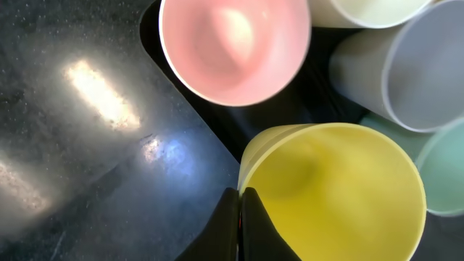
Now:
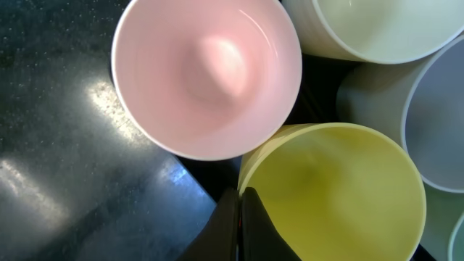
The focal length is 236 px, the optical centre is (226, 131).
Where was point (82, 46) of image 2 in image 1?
[101, 14]
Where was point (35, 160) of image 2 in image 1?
[58, 123]
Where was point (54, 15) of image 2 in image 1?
out of view
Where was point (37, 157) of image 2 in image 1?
[60, 120]
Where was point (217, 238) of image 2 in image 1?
on the gripper
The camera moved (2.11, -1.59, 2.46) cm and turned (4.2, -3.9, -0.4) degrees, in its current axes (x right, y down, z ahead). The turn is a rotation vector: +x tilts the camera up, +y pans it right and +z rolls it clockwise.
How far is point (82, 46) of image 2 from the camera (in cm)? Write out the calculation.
Same point in image 1: (101, 14)
Lens distortion: small
Without the rotation = (101, 14) rotated by (-4.2, 3.9, 0.4) degrees = (125, 37)
Disparity in x = 125 - 82 = 43 px
Pixels from centre = 125 - 226 = -101 px
Depth = (focal length * move right - pixels from centre * move ahead) / disparity = (236 * 2.11 - (-101) * 2.46) / 43 = (497.96 - (-248.46)) / 43 = 746.42 / 43 = 17.4 cm
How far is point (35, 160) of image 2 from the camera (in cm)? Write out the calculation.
Same point in image 1: (58, 123)
Lens distortion: small
Without the rotation = (58, 123) rotated by (-4.2, 3.9, 0.4) degrees = (81, 139)
Disparity in x = 81 - 35 = 46 px
Pixels from centre = 81 - 226 = -145 px
Depth = (focal length * move right - pixels from centre * move ahead) / disparity = (236 * 2.11 - (-145) * 2.46) / 46 = (497.96 - (-356.7)) / 46 = 854.66 / 46 = 18.6 cm
